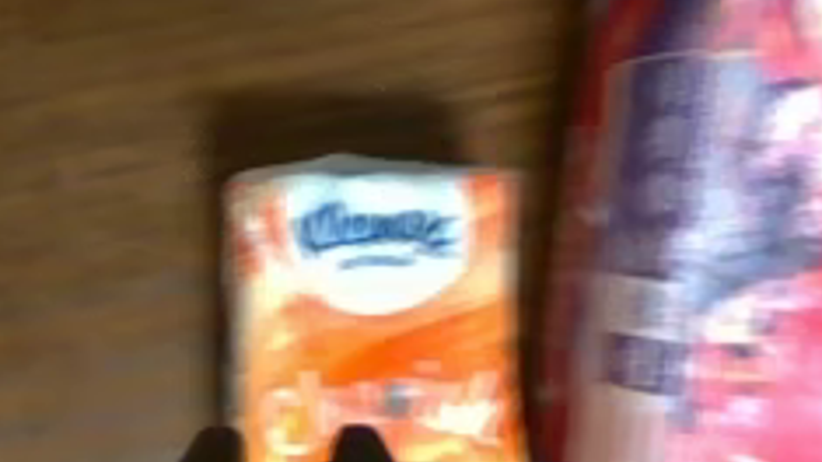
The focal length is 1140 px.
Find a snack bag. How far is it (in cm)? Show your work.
Position in the image: (369, 243)
Opposite edges: (238, 384), (511, 369)
Apparent size = √((511 − 238)² + (384 − 369)²) = 273 px
Real size ≈ 4.9 cm
Distance from the camera = focal length × real size / apparent size = 1140 × 4.9 / 273 = 20.5 cm
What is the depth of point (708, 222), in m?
0.186
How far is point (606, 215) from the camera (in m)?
0.201
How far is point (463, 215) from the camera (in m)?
0.205
